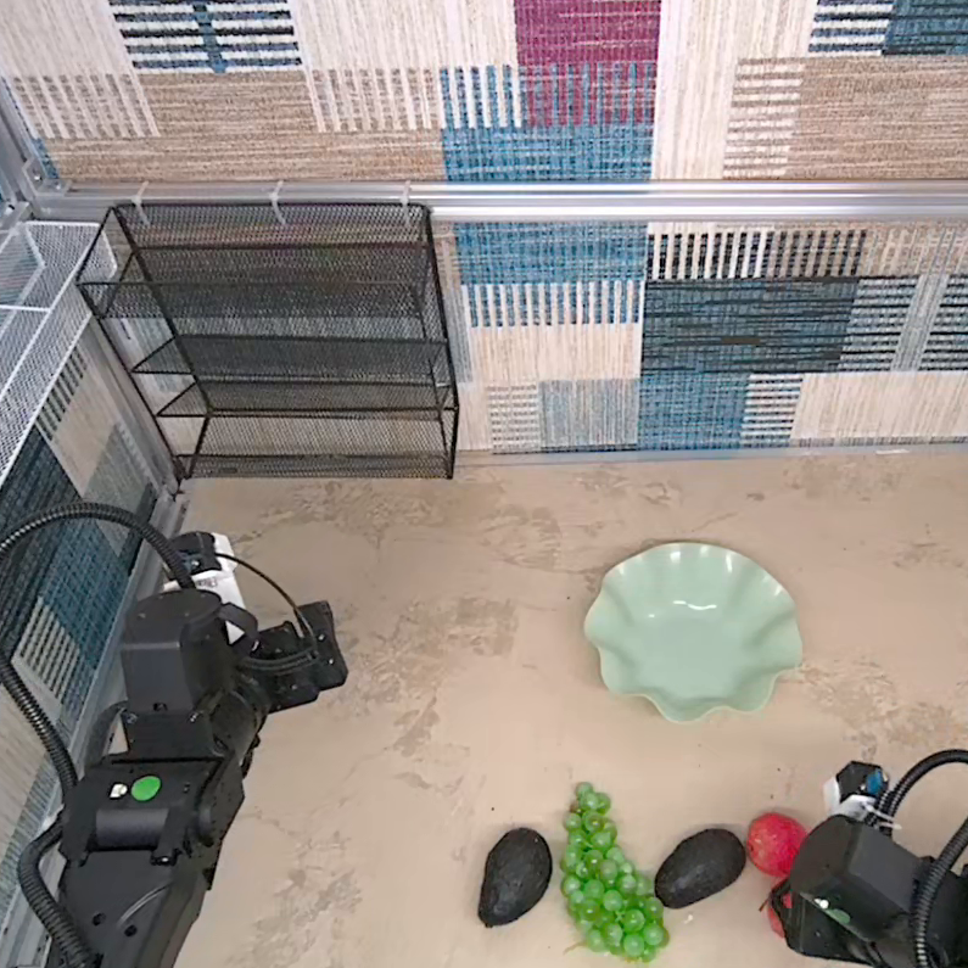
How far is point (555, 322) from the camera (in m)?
1.12
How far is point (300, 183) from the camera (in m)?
0.96
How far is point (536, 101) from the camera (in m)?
0.90
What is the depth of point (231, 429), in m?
1.22
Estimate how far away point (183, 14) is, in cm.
83.2
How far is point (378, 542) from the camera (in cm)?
115.5
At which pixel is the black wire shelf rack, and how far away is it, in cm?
(266, 340), 112.5 cm
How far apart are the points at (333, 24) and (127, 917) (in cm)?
75.7
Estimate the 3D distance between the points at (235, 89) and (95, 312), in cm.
25.4
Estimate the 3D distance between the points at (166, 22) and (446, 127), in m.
0.26
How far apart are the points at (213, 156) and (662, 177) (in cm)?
46.1
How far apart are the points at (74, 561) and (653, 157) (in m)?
0.78
